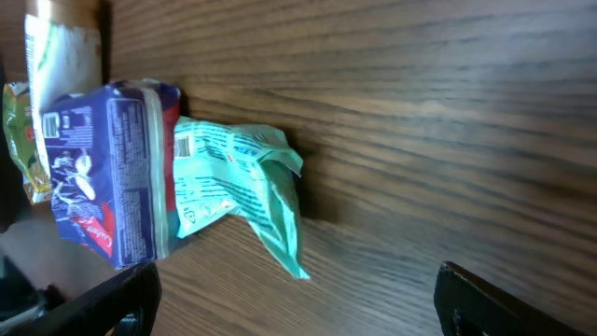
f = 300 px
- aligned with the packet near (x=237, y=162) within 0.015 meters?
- no
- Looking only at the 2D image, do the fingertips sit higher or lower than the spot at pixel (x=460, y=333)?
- higher
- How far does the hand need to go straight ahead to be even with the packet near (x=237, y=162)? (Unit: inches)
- 2.7 inches
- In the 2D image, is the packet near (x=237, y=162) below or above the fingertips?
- above
